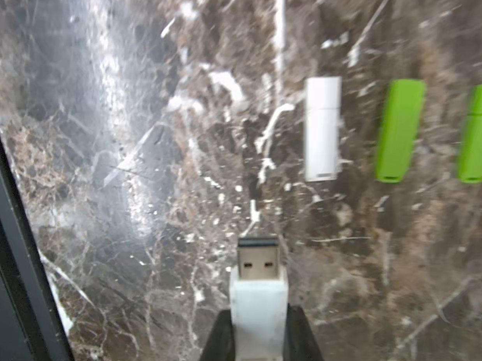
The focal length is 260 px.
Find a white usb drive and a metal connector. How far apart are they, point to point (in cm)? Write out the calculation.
White usb drive: pixel (256, 305), depth ≈ 8.2 cm
Metal connector: pixel (257, 263), depth ≈ 8.0 cm
Difference in the image plane ≈ 1.3 cm
Depth difference = 8.2 - 8.0 = 0.2 cm
Total distance = √(difference in the image plane² + depth difference²) = √(1.3² + 0.2²) = 1.3 cm
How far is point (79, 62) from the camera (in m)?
0.133
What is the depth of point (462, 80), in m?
0.164
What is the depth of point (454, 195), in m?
0.185
